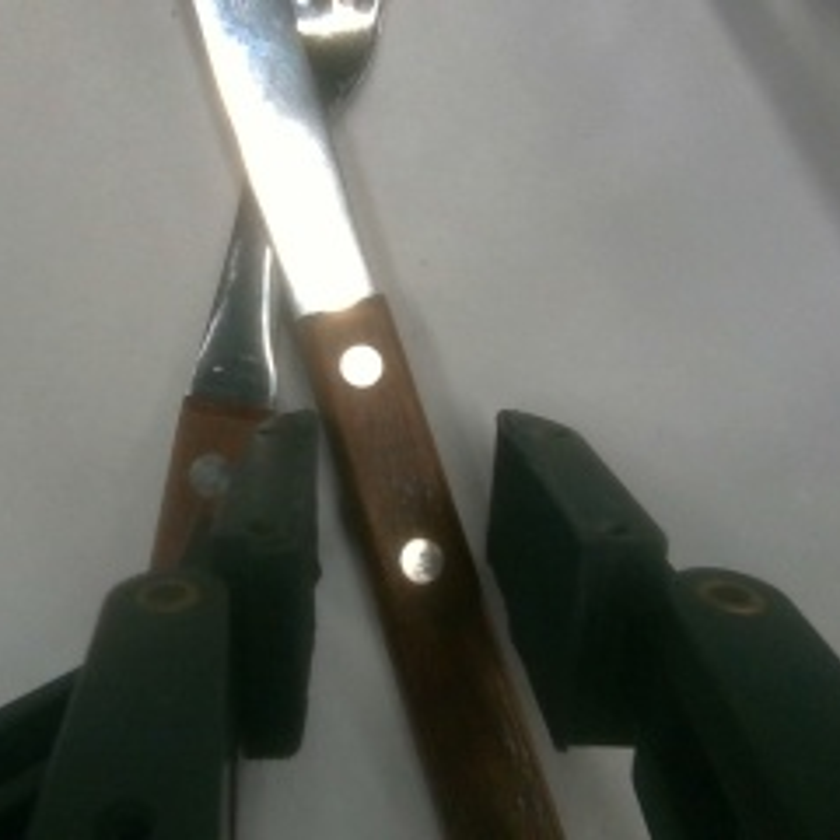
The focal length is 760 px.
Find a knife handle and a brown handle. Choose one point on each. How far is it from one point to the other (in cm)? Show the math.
Knife handle: at (491, 796), depth ≈ 10.0 cm
Brown handle: at (211, 432), depth ≈ 10.7 cm
Difference in the image plane ≈ 6.1 cm
Depth difference = 10.7 - 10.0 = 0.7 cm
Straight-line distance = √(difference in the image plane² + depth difference²) = √(6.1² + 0.7²) = 6.1 cm
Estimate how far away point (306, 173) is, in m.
0.112
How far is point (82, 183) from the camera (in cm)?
12.0
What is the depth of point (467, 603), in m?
0.103
